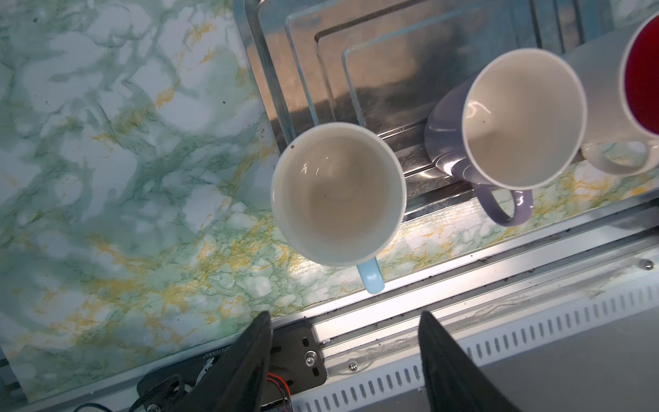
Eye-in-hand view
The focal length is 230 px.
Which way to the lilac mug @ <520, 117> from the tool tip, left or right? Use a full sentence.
Aligning the TCP with the lilac mug @ <520, 117> requires a shift to the right.

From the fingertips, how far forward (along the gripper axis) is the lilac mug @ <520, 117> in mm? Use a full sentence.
To be level with the lilac mug @ <520, 117>, the gripper must still advance 145 millimetres.

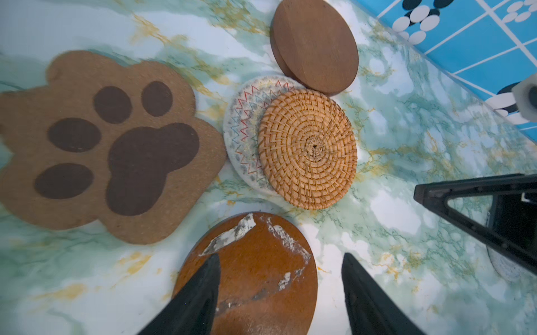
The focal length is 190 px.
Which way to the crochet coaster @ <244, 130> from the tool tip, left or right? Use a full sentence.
Aligning the TCP with the crochet coaster @ <244, 130> requires a shift to the left.

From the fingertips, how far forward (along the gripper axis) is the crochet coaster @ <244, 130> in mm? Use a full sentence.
To be level with the crochet coaster @ <244, 130>, the gripper must still advance 90 millimetres.

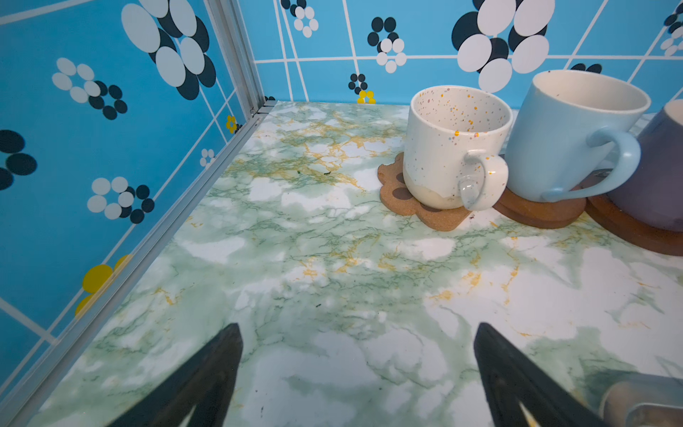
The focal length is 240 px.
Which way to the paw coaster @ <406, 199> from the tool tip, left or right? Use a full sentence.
Aligning the TCP with the paw coaster @ <406, 199> requires a shift to the right.

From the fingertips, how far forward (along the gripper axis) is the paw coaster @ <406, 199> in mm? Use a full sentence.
To be level with the paw coaster @ <406, 199>, the gripper must still advance 183 millimetres.

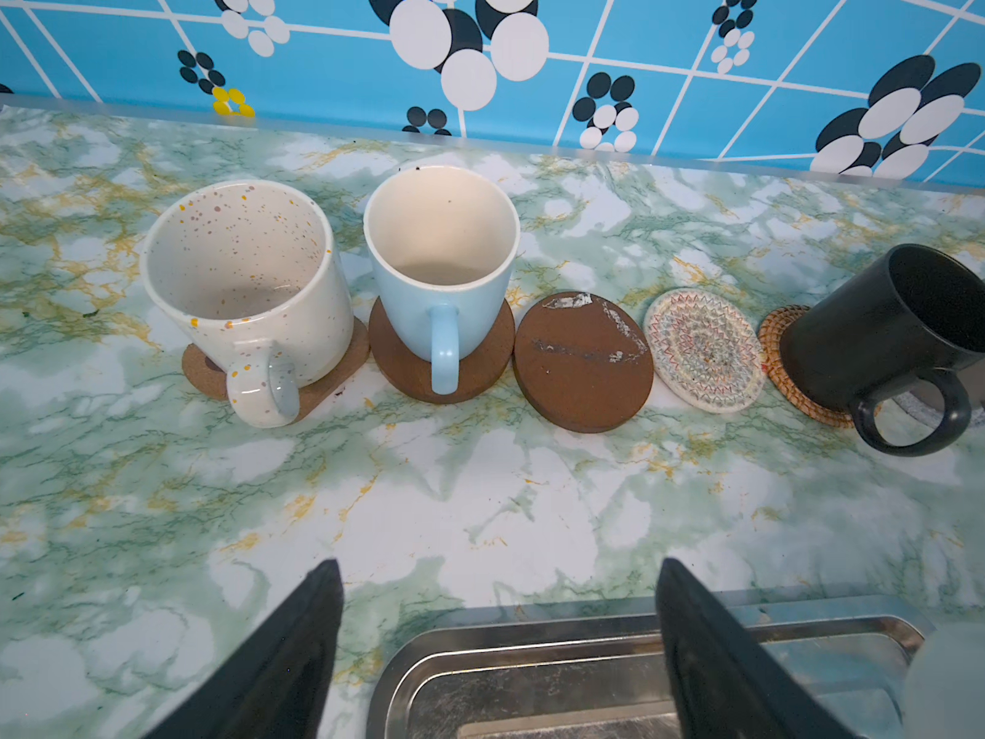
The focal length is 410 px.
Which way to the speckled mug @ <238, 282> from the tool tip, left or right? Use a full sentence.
Aligning the TCP with the speckled mug @ <238, 282> requires a shift to the left.

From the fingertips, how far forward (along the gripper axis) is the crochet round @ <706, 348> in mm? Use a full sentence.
To be level with the crochet round @ <706, 348>, the gripper must still advance 238 millimetres.

